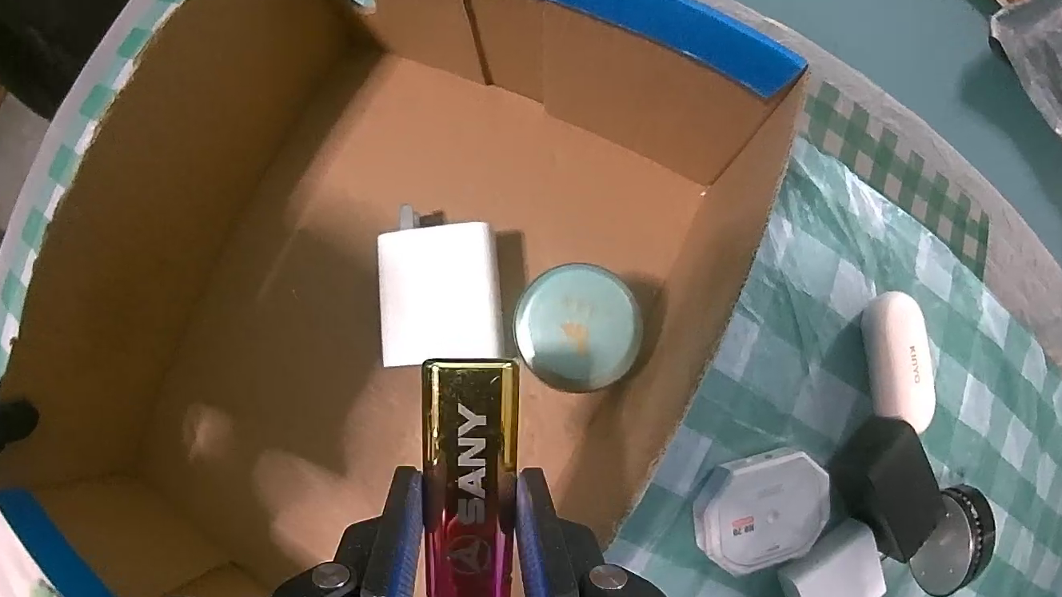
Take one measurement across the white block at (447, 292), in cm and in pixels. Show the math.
Physical size ≈ 5.0 cm
Endpoints: (380, 298), (498, 289)
Size in pixels = √((498 − 380)² + (298 − 289)²) = 118 px
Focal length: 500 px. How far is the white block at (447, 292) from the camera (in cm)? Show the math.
Depth = focal length × physical size / size in pixels = 500 × 5.0 / 118 = 21.2 cm
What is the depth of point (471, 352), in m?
0.199
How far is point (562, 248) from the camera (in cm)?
22.5
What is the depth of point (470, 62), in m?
0.216
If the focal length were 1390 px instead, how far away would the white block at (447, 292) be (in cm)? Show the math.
Depth = focal length × physical size / size in pixels = 1390 × 5.0 / 118 = 58.9 cm
